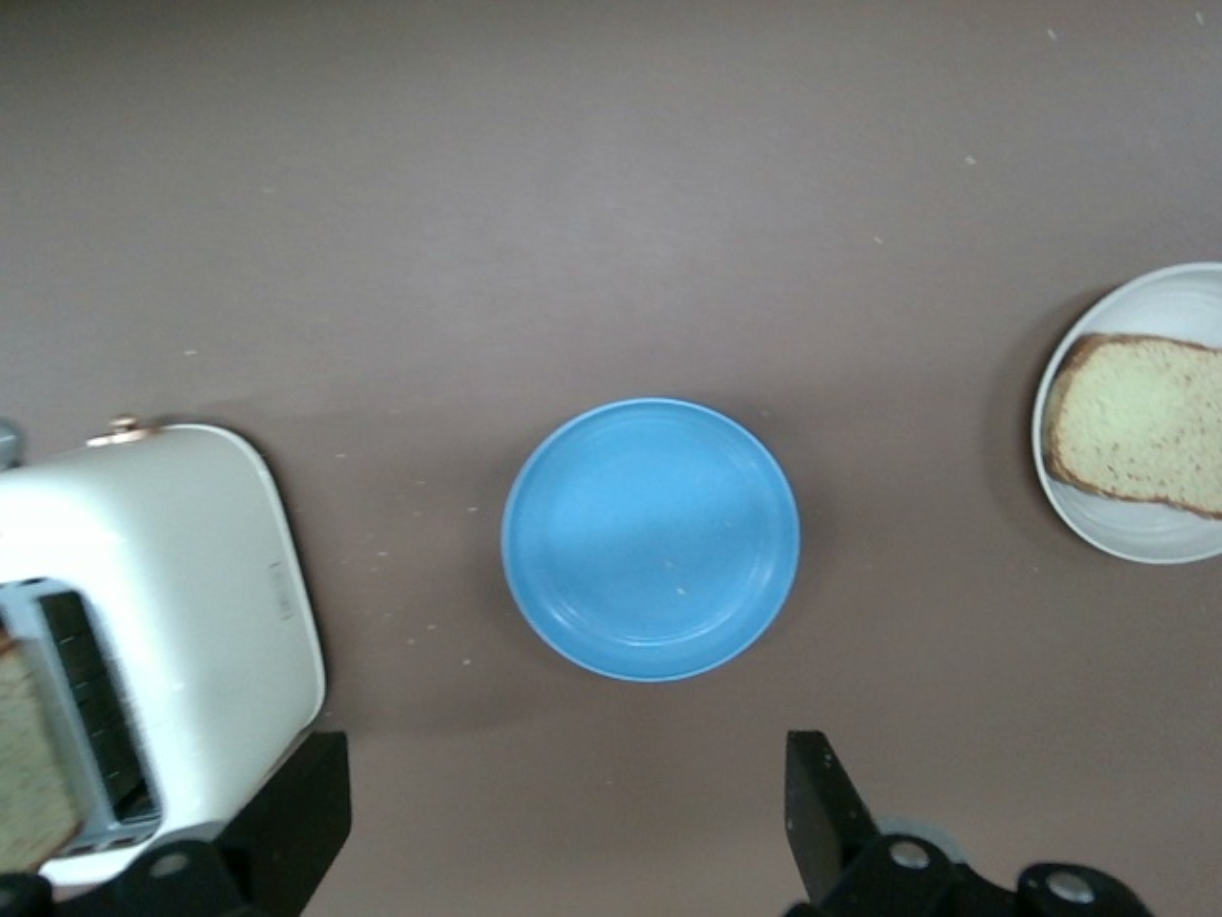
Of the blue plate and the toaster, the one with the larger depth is the blue plate.
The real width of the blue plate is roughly 20.0 cm.
